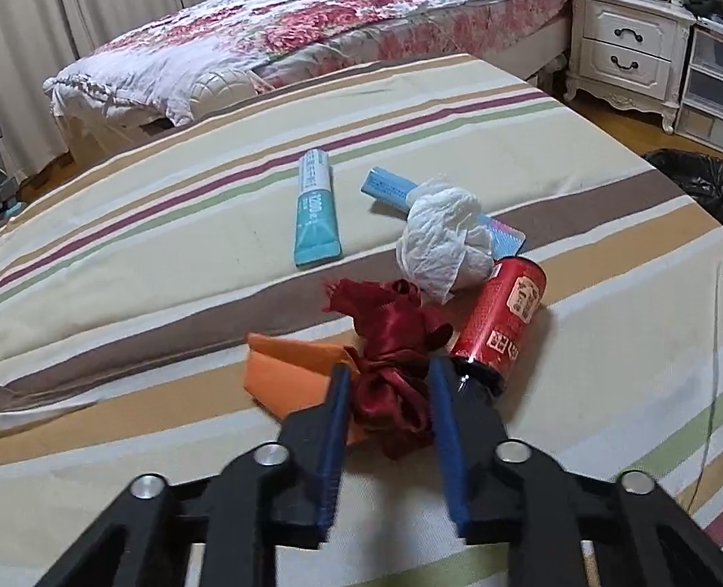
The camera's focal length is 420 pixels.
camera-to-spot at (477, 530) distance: 6.4 centimeters
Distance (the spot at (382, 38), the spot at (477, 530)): 78.3 centimeters
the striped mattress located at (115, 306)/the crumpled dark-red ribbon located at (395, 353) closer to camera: the crumpled dark-red ribbon
